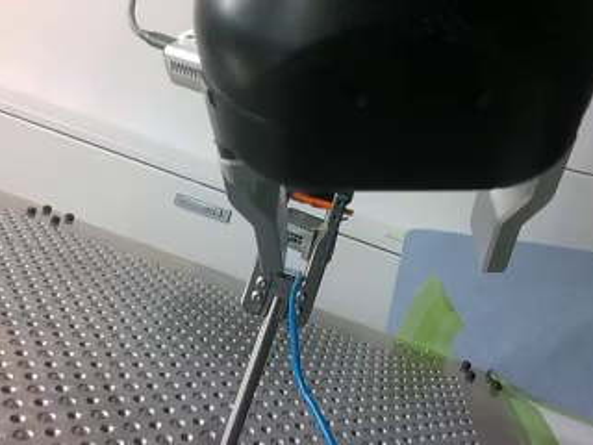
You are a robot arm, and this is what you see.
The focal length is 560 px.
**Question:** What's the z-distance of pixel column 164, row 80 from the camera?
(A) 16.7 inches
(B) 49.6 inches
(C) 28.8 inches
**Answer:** B

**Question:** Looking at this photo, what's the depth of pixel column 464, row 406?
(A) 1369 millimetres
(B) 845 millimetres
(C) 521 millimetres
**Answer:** C

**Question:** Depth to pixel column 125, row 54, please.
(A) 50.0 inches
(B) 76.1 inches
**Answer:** A

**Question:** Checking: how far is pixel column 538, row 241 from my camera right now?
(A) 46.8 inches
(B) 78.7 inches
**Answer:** A

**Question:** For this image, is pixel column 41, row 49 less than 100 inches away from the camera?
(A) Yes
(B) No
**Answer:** A

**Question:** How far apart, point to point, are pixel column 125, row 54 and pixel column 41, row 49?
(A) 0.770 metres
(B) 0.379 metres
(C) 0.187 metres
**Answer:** C

